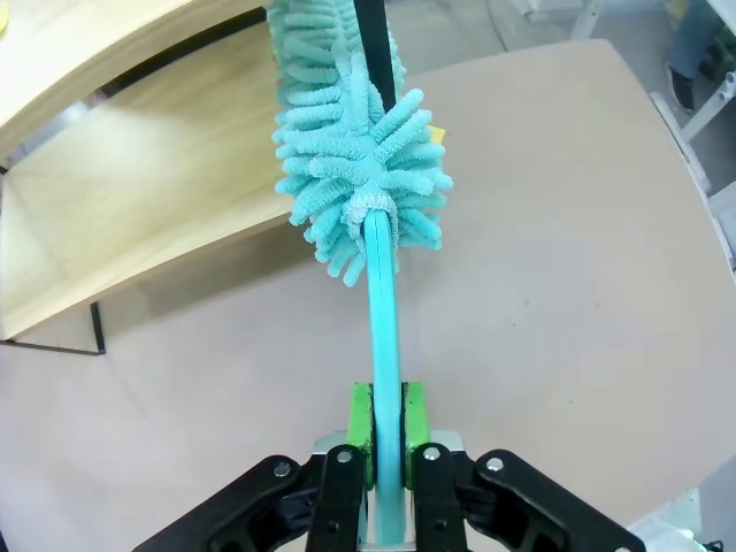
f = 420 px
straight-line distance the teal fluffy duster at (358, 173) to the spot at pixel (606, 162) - 15.1 in.
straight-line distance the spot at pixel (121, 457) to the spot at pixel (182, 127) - 16.6 in.
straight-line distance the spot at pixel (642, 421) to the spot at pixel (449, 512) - 15.3 in.
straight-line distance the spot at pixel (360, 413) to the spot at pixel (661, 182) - 18.0 in.
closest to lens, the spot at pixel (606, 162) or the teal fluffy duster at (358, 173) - The teal fluffy duster at (358, 173).
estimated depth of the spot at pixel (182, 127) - 13.2 in.
